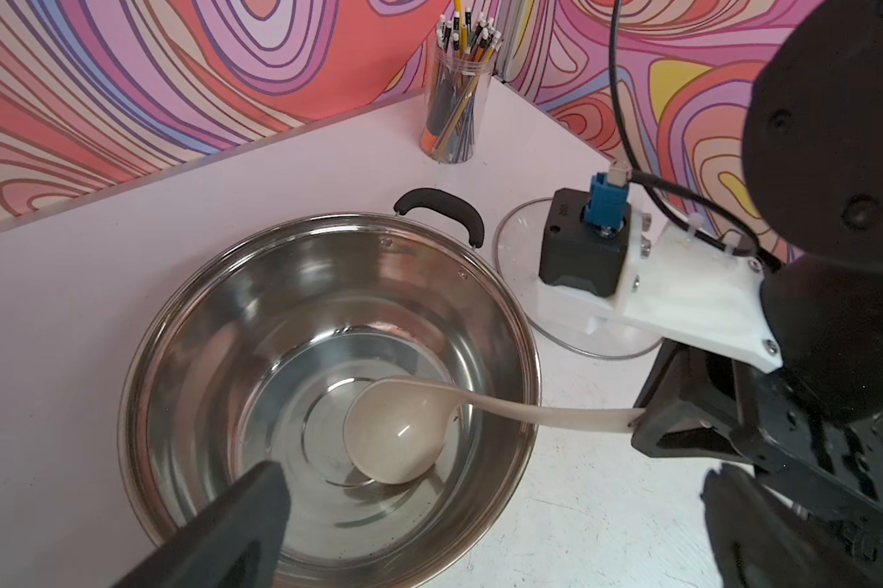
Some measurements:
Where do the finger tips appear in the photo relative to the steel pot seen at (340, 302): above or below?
The finger tips appear below the steel pot seen at (340, 302) in the photo.
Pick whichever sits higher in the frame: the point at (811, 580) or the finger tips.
The finger tips are higher in the frame.
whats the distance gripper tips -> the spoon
The gap is 29.4 cm.
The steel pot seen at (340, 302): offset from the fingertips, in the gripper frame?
Go 14.6 cm to the left, 14.4 cm down and 28.0 cm forward.
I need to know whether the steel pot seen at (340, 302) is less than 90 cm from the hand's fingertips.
Yes.
